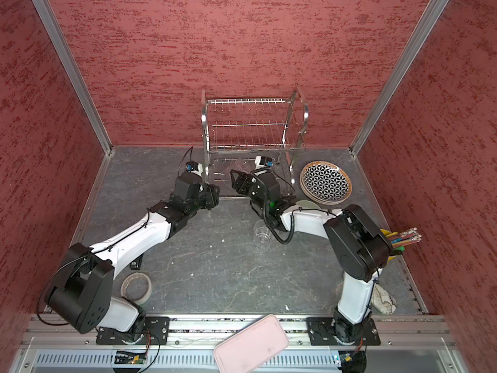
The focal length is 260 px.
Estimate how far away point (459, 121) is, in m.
0.73
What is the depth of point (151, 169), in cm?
114.2
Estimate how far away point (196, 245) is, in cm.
92.9
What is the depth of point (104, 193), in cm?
107.6
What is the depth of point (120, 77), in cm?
99.0
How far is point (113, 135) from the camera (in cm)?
121.7
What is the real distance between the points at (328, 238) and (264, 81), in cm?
65.4
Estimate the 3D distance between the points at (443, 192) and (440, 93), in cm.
30.3
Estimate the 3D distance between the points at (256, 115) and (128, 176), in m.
0.62
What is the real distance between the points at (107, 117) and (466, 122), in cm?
125.3
